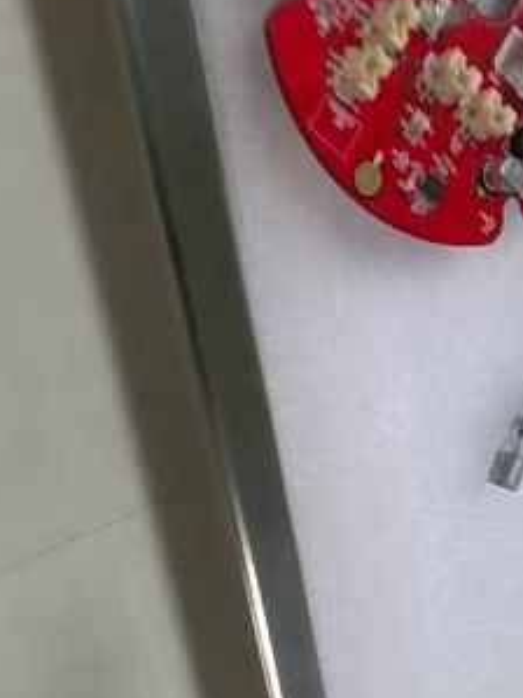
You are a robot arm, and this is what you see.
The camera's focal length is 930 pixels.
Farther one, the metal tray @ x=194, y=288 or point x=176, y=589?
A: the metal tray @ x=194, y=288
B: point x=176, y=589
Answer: B: point x=176, y=589
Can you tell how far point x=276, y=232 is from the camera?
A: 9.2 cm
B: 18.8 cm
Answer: B: 18.8 cm
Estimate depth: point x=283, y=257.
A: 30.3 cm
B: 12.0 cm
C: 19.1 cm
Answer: C: 19.1 cm
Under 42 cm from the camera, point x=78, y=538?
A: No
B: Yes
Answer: B: Yes
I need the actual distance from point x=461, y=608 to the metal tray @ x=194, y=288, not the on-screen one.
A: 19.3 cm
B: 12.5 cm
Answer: B: 12.5 cm
